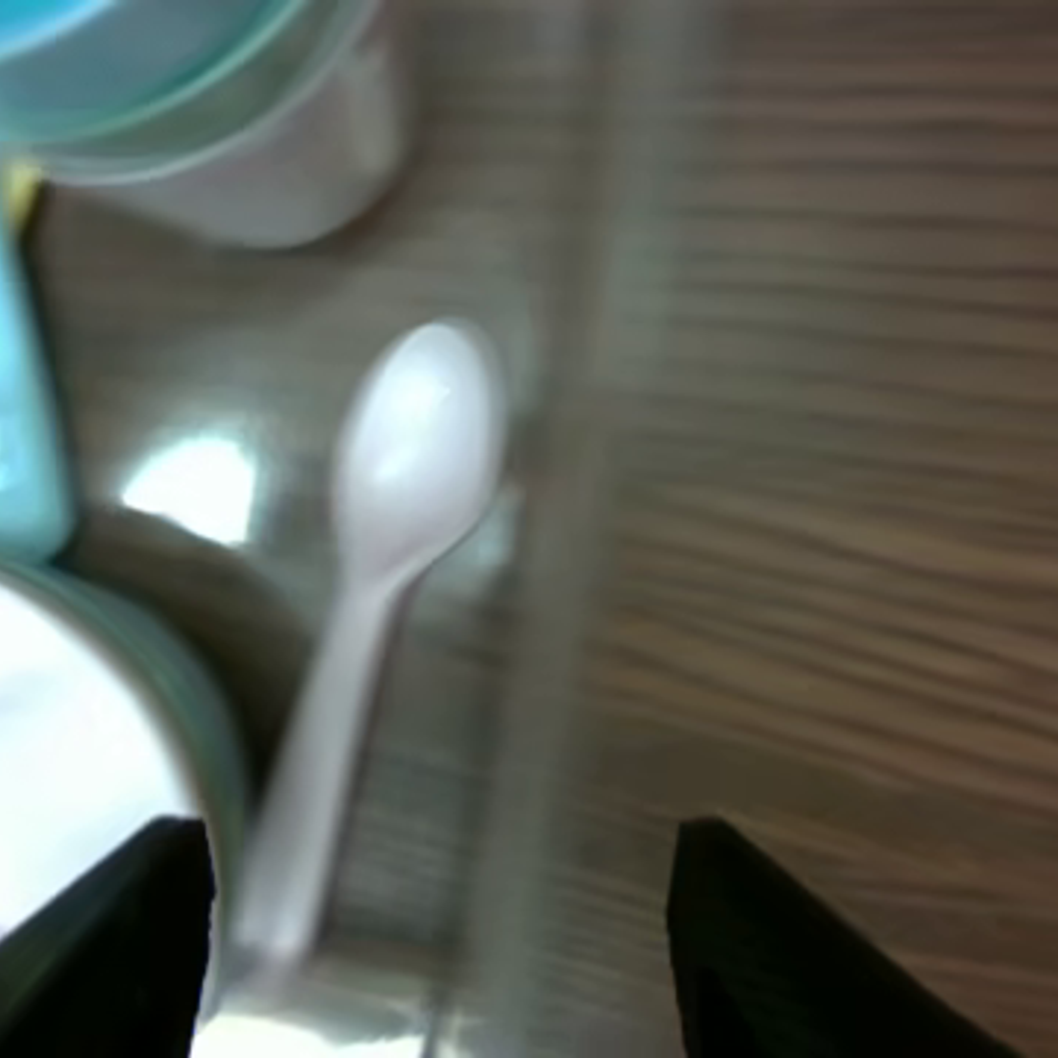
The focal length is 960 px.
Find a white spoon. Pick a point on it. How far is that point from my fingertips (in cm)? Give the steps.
Where the fingertips would meet: pixel (421, 875), depth: about 9.5 cm
White spoon: pixel (421, 436), depth: about 21.5 cm
Ahead = object depth - fingertip depth = 21.5 - 9.5 = 12.0 cm
Right of the fingertips: about 0.0 cm
Down from the fingertips: about -5.5 cm
Distance = sqrt(ahead^2 + right^2 + down^2) = sqrt(12.0^2 + 0.0^2 + (-5.5)^2) = 13.2 cm
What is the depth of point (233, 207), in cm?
17.6
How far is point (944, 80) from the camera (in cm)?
20.0
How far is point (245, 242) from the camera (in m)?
0.217
